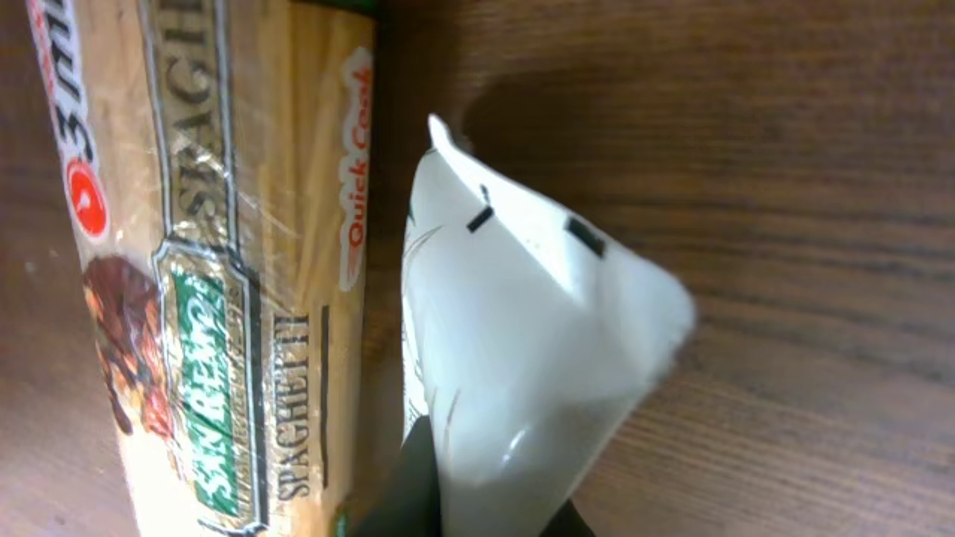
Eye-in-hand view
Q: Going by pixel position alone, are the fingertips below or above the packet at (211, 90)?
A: The fingertips appear below the packet at (211, 90) in the image.
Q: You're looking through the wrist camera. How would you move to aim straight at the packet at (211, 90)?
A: Move 1.9 inches to the left and 2.5 inches up.
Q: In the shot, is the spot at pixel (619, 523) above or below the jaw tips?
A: The spot at pixel (619, 523) appears below the jaw tips in the shot.
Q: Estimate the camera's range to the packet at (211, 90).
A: About 3.4 inches from the camera.
